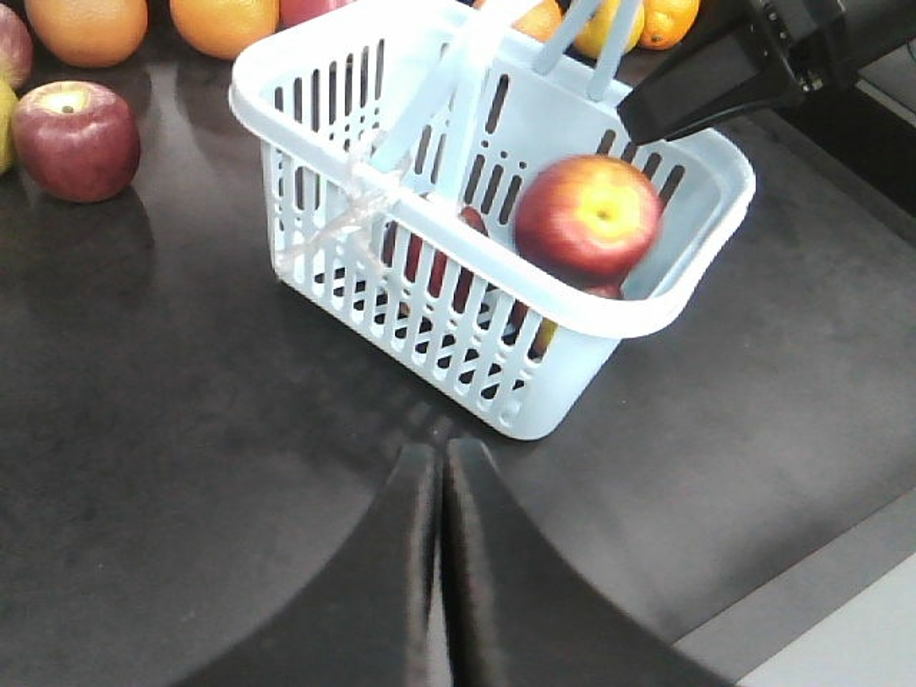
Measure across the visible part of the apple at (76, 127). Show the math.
Actual span ≈ 8.3 cm
Edges: (76, 80), (76, 201)
Span in pixels = 201 − 80 = 121 px
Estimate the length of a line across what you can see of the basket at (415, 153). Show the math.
Actual span ≈ 27.0 cm
Edges: (253, 45), (669, 322)
Span in pixels = √((669 − 253)² + (322 − 45)²) = 500 px
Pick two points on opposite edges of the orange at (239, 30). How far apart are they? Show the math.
Actual span ≈ 8.4 cm
Edges: (178, 30), (275, 30)
Span in pixels = 275 − 178 = 97 px
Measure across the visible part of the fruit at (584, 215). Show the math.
Actual span ≈ 7.7 cm
Edges: (533, 181), (643, 254)
Span in pixels = √((643 − 533)² + (254 − 181)²) = 132 px
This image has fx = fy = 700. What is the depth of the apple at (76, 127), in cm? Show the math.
Distance = focal length × actual span / span in pixels = 700 × 8.3 / 121 = 48.0 cm
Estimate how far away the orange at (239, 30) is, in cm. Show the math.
Distance = focal length × actual span / span in pixels = 700 × 8.4 / 97 = 60.6 cm
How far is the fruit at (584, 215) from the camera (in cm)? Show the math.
Distance = focal length × actual span / span in pixels = 700 × 7.7 / 132 = 40.8 cm
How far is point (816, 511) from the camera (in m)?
0.443
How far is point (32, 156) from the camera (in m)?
0.475
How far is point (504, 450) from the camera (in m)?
0.437
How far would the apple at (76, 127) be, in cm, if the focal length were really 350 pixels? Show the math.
Distance = focal length × actual span / span in pixels = 350 × 8.3 / 121 = 24.0 cm
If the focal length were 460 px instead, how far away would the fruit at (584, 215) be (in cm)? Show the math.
Distance = focal length × actual span / span in pixels = 460 × 7.7 / 132 = 26.8 cm
